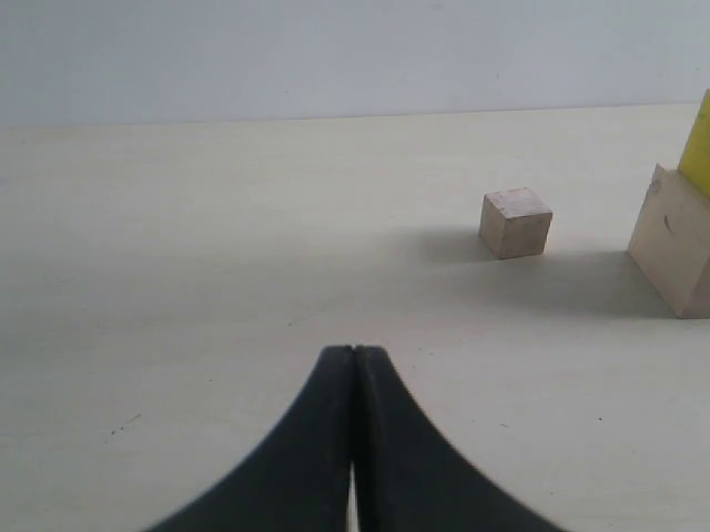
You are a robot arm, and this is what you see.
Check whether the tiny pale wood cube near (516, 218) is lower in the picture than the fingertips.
no
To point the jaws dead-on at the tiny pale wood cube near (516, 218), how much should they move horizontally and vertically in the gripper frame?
12.2cm right and 5.8cm down
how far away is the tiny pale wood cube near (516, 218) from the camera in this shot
41.6cm
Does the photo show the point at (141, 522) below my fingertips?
yes
